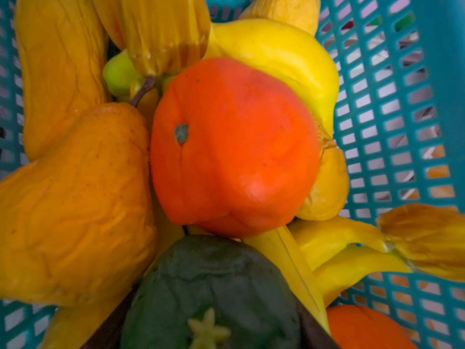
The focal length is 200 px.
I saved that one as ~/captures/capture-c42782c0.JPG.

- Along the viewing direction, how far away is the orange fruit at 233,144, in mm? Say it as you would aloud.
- sixty millimetres
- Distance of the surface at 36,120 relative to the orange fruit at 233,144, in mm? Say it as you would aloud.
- one hundred nine millimetres
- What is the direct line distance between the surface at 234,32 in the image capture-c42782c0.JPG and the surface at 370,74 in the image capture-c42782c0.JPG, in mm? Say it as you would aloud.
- ninety-five millimetres
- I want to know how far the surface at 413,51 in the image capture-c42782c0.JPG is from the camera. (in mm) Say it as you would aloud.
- one hundred twenty-seven millimetres
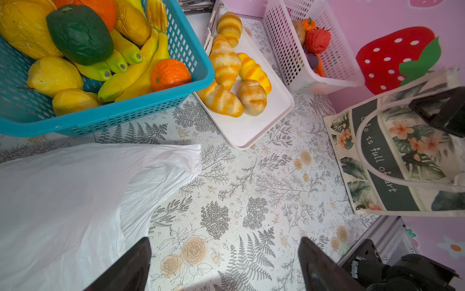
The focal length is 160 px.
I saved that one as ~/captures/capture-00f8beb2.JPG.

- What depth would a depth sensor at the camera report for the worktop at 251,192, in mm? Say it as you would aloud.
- three hundred fifty-five millimetres
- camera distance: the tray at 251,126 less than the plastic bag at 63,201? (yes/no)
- no
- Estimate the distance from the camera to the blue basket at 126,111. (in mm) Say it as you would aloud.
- two hundred two millimetres
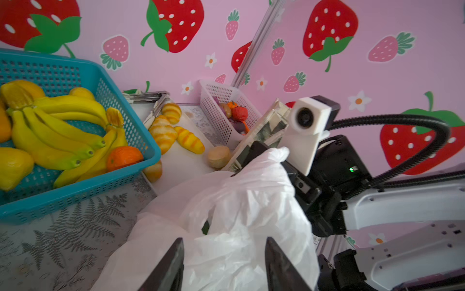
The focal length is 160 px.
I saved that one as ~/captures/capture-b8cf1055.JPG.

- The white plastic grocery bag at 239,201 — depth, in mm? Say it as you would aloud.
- one hundred thirty-two millimetres
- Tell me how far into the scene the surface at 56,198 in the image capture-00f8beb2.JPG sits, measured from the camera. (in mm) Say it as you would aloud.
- two hundred twenty-eight millimetres
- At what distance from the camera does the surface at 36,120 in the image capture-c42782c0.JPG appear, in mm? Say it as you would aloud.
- ninety-two millimetres
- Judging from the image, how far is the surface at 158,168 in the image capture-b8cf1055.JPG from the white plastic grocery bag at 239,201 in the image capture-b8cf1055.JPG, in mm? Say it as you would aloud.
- three hundred thirty-six millimetres
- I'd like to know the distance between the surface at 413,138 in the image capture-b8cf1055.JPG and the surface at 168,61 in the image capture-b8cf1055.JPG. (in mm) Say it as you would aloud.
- eight hundred sixteen millimetres
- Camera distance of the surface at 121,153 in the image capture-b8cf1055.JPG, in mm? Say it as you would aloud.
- three hundred thirty-four millimetres
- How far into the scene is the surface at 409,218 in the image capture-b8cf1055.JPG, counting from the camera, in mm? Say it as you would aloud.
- two hundred forty-one millimetres
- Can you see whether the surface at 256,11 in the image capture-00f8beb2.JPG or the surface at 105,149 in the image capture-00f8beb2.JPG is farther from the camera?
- the surface at 256,11 in the image capture-00f8beb2.JPG
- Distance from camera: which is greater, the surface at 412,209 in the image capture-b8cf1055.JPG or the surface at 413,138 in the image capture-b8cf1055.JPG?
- the surface at 413,138 in the image capture-b8cf1055.JPG
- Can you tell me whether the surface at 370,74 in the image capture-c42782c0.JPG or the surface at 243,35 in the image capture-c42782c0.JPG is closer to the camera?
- the surface at 243,35 in the image capture-c42782c0.JPG
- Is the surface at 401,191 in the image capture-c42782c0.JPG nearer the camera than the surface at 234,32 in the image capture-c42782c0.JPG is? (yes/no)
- no
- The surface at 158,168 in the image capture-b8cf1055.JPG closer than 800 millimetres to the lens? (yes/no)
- yes
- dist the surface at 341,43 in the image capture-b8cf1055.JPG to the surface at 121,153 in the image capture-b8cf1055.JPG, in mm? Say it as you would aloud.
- seven hundred forty-four millimetres
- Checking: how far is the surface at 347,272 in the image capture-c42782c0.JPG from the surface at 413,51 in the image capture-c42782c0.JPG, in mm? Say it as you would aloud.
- one hundred twenty-eight millimetres
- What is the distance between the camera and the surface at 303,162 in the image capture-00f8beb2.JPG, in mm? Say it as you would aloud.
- four hundred forty-five millimetres
